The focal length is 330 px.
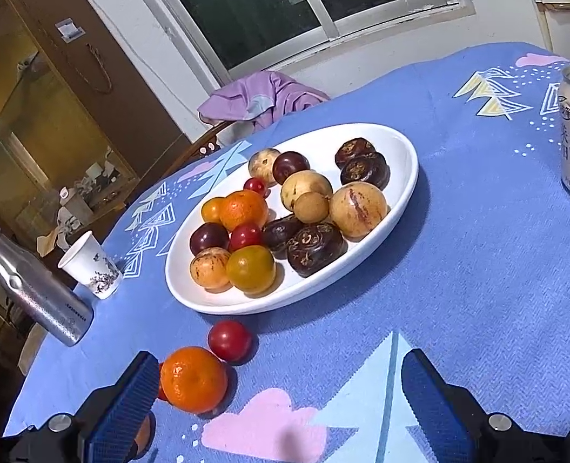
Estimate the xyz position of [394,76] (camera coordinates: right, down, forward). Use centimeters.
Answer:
(17.9, -25.9, 48.9)

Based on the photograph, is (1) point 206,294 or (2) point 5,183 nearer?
(1) point 206,294

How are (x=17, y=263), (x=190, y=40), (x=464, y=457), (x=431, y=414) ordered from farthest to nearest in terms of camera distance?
(x=190, y=40), (x=17, y=263), (x=431, y=414), (x=464, y=457)

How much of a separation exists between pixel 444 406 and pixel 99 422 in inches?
3.68

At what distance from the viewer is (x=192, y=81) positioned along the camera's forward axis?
1342mm

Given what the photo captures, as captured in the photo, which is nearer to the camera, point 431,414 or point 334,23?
point 431,414

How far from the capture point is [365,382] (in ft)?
0.57

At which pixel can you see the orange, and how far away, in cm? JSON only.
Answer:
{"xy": [194, 379], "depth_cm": 18.5}

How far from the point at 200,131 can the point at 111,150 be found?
0.48 m

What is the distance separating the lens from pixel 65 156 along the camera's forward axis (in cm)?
130.8

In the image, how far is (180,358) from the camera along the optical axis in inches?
7.60

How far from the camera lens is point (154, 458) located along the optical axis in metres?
0.19

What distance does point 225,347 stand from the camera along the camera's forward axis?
218 mm

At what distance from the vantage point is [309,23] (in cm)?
123.4

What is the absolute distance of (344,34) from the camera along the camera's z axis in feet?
3.96

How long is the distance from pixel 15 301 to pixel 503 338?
52.4cm

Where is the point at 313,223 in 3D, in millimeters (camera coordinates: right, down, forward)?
(22, -6, 257)

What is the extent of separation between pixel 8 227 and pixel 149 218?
182.2 centimetres
